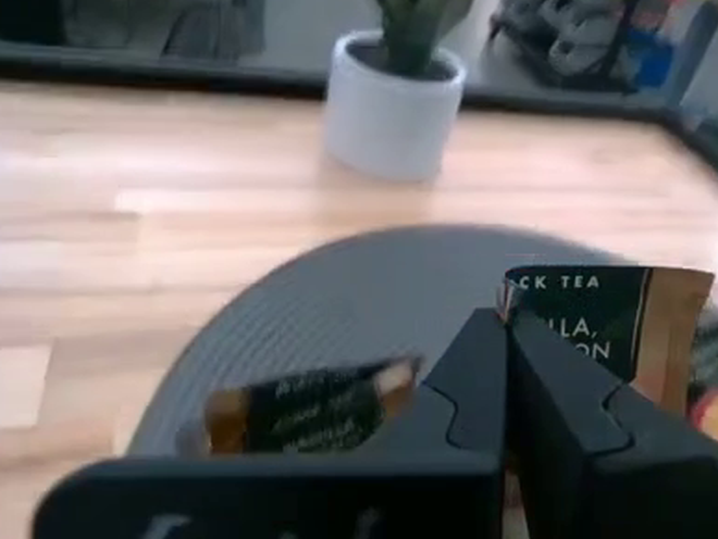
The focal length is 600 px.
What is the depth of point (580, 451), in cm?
6.2
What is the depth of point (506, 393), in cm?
7.5
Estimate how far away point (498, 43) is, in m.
3.549
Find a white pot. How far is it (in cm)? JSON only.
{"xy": [391, 113], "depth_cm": 39.6}
